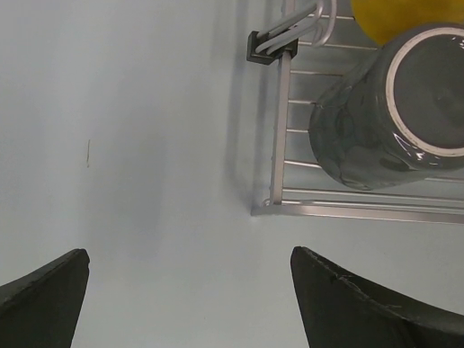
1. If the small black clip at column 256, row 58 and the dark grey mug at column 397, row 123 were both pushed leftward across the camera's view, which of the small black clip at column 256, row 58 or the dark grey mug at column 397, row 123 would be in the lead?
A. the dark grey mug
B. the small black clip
B.
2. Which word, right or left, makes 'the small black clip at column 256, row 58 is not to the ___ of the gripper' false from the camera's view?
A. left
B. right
B.
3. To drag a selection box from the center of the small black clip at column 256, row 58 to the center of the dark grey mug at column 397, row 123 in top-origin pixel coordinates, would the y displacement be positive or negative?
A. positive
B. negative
A.
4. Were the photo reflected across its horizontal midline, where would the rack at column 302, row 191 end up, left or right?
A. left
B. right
B.
